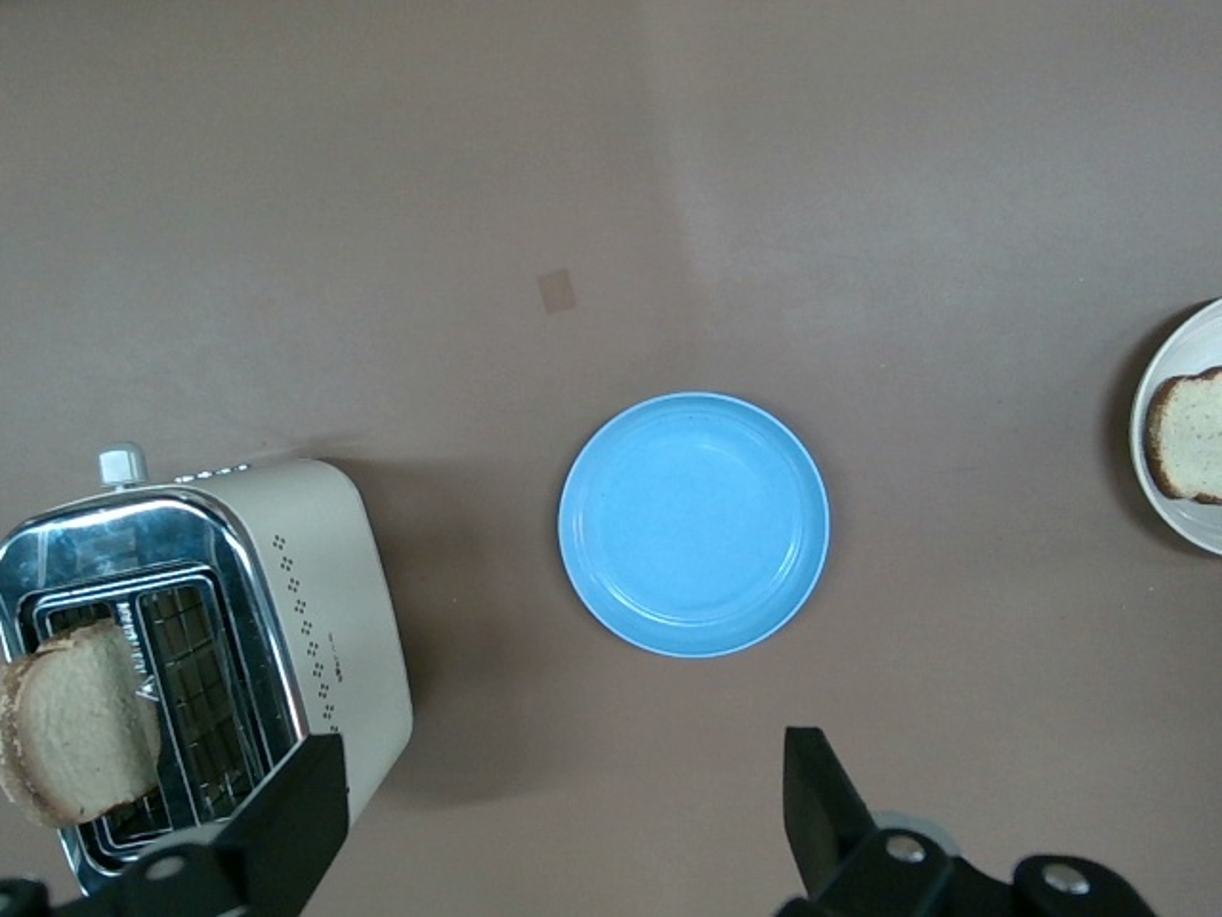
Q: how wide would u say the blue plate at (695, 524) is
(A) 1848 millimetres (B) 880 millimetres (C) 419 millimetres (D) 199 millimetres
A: (D) 199 millimetres
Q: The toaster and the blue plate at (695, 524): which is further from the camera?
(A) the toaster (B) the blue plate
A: (B) the blue plate
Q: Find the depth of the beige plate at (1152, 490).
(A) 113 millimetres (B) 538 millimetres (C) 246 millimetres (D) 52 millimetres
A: (B) 538 millimetres
